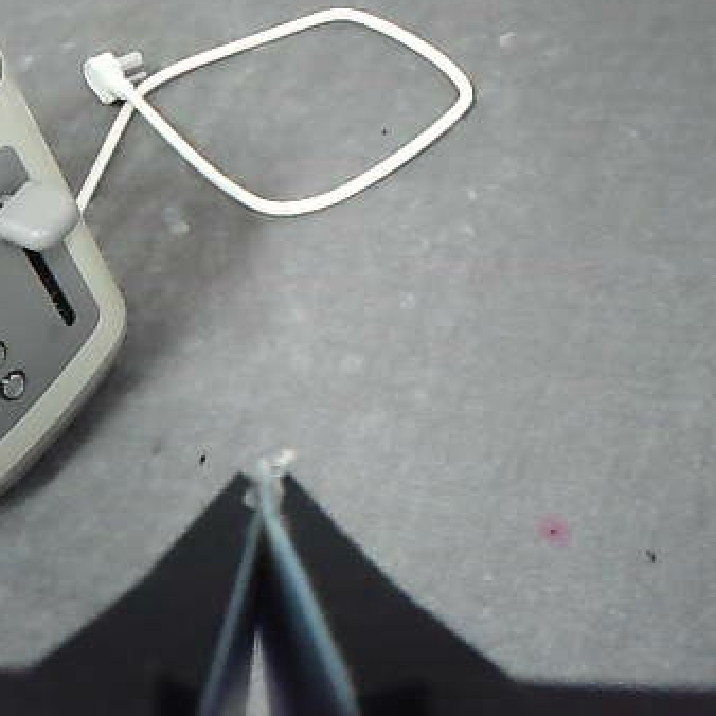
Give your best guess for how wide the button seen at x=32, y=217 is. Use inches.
1.2 inches
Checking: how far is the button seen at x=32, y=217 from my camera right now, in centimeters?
37.3 centimeters
